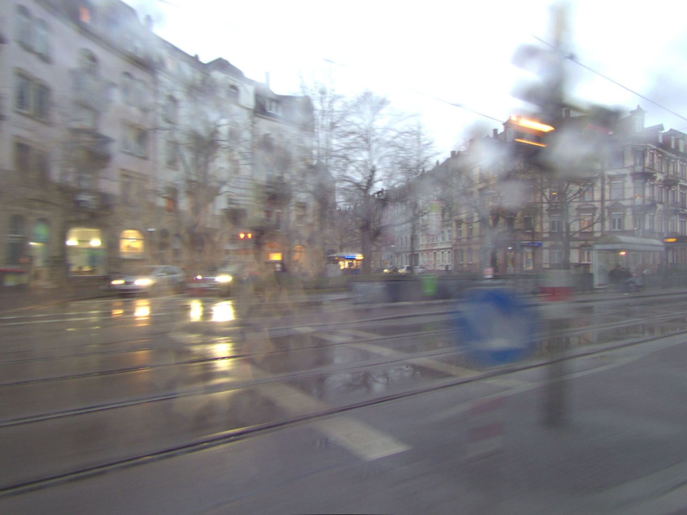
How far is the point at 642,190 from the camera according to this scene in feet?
164

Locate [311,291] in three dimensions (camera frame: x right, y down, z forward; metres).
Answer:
(-1.63, 1.64, 21.38)

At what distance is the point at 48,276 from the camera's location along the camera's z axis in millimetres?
23635

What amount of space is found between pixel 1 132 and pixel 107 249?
900cm

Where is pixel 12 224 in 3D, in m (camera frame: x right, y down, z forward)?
(-17.32, -1.66, 22.20)

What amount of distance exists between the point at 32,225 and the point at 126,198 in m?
7.42

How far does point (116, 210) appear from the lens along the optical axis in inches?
1126

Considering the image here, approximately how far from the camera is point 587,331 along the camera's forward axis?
312 centimetres

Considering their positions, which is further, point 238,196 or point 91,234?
point 91,234

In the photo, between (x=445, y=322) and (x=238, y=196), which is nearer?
(x=445, y=322)

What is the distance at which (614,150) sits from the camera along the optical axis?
10.9 feet

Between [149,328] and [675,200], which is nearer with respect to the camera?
[149,328]

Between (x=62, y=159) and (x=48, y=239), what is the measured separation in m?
5.72

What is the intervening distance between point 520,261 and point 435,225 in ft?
37.4

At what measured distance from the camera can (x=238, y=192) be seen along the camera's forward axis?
387 inches

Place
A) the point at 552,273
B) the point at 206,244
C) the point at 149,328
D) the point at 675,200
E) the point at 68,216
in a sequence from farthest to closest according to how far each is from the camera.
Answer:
the point at 675,200
the point at 206,244
the point at 68,216
the point at 149,328
the point at 552,273

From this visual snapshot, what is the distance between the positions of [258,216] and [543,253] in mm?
7569

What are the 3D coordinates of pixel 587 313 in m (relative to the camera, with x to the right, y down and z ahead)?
(1.86, 0.41, 3.21)

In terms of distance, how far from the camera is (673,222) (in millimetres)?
55438

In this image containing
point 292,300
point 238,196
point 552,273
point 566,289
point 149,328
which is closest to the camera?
point 566,289

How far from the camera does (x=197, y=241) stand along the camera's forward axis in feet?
119

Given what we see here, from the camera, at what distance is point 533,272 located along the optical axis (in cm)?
310

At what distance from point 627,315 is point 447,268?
4.12 ft
